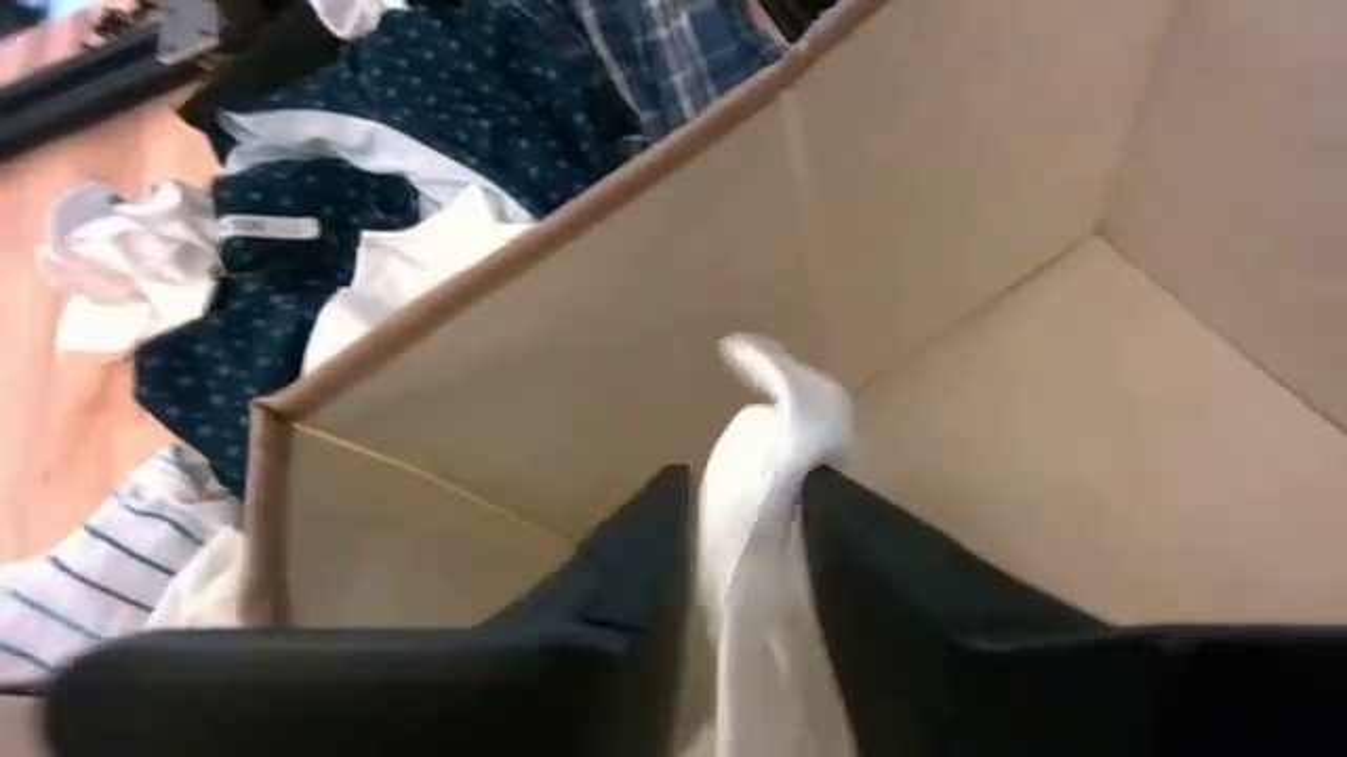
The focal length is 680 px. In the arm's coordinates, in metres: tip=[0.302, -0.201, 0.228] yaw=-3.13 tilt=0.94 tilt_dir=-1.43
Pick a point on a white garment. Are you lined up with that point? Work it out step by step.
White garment: at (788, 434)
Going straight down, the gripper lands at: (743, 504)
Error right in the image: about 0.008 m
Error up in the image: about 0.008 m
Image right, in the arm's axes = (cos(yaw), sin(yaw)) = (cos(-3.13), sin(-3.13)) = (-1.000, -0.012)
Image up, in the arm's axes = (-sin(yaw), cos(yaw)) = (0.012, -1.000)
Move = error right * image right + error up * image up = 0.008 * (-1.000, -0.012) + 0.008 * (0.012, -1.000) = (-0.008, -0.008) m
New position = tip + move = (0.302, -0.201) + (-0.008, -0.008) = (0.294, -0.209) m
Distance to move = sqrt((-0.008)^2 + (-0.008)^2) = 0.011 m
Lined up (within 0.02 m)? 0.011 < 0.02, so yes
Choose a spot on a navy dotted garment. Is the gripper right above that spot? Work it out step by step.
Navy dotted garment: at (478, 76)
Going straight down, the gripper lands at: (743, 504)
Error right in the image: about -0.140 m
Error up in the image: about 0.300 m
Image right, in the arm's axes = (cos(yaw), sin(yaw)) = (cos(-3.13), sin(-3.13)) = (-1.000, -0.012)
Image up, in the arm's axes = (-sin(yaw), cos(yaw)) = (0.012, -1.000)
Move = error right * image right + error up * image up = -0.140 * (-1.000, -0.012) + 0.300 * (0.012, -1.000) = (0.144, -0.298) m
New position = tip + move = (0.302, -0.201) + (0.144, -0.298) = (0.446, -0.499) m
Distance to move = sqrt(0.144^2 + (-0.298)^2) = 0.331 m
Lined up (within 0.02 m)? 0.331 >= 0.02, so no
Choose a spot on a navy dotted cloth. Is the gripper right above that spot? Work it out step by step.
Navy dotted cloth: at (222, 360)
Going straight down, the gripper lands at: (743, 504)
Error right in the image: about -0.258 m
Error up in the image: about 0.145 m
Image right, in the arm's axes = (cos(yaw), sin(yaw)) = (cos(-3.13), sin(-3.13)) = (-1.000, -0.012)
Image up, in the arm's axes = (-sin(yaw), cos(yaw)) = (0.012, -1.000)
Move = error right * image right + error up * image up = -0.258 * (-1.000, -0.012) + 0.145 * (0.012, -1.000) = (0.260, -0.142) m
New position = tip + move = (0.302, -0.201) + (0.260, -0.142) = (0.562, -0.343) m
Distance to move = sqrt(0.260^2 + (-0.142)^2) = 0.296 m
Lined up (within 0.02 m)? 0.296 >= 0.02, so no
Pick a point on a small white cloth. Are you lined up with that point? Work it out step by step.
Small white cloth: at (129, 255)
Going straight down, the gripper lands at: (743, 504)
Error right in the image: about -0.346 m
Error up in the image: about 0.224 m
Image right, in the arm's axes = (cos(yaw), sin(yaw)) = (cos(-3.13), sin(-3.13)) = (-1.000, -0.012)
Image up, in the arm's axes = (-sin(yaw), cos(yaw)) = (0.012, -1.000)
Move = error right * image right + error up * image up = -0.346 * (-1.000, -0.012) + 0.224 * (0.012, -1.000) = (0.349, -0.220) m
New position = tip + move = (0.302, -0.201) + (0.349, -0.220) = (0.651, -0.421) m
Distance to move = sqrt(0.349^2 + (-0.220)^2) = 0.413 m
Lined up (within 0.02 m)? 0.413 >= 0.02, so no
